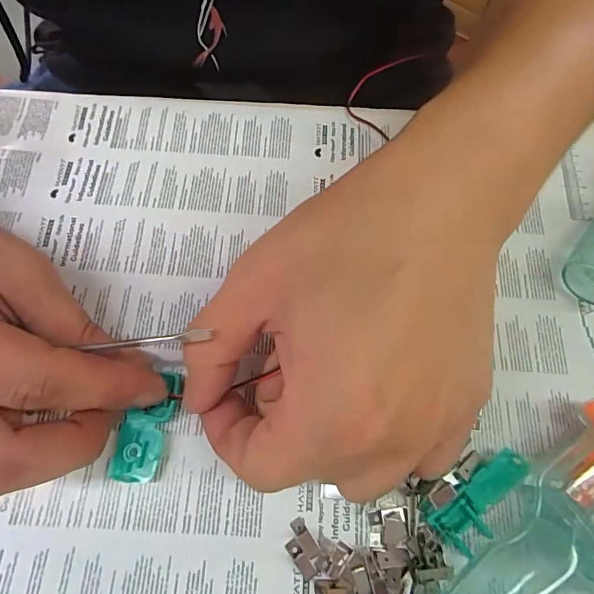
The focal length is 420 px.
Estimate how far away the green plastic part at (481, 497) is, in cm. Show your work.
Edges: (521, 456), (439, 538)
Physical size ~ 4.4 cm
Size in pixels = sqrt((521 - 439)**2 + (538 - 456)**2) = 116 px
Depth = focal length * physical size / size in pixels = 420 * 4.4 / 116 = 15.9 cm
